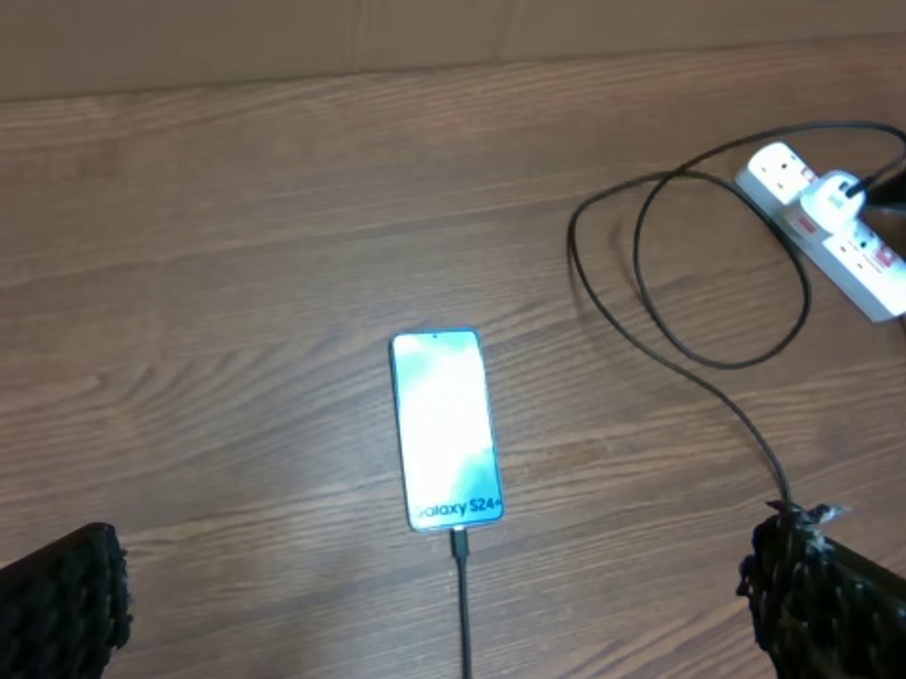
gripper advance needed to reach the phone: 34.1cm.
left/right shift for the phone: 2.0cm to the right.
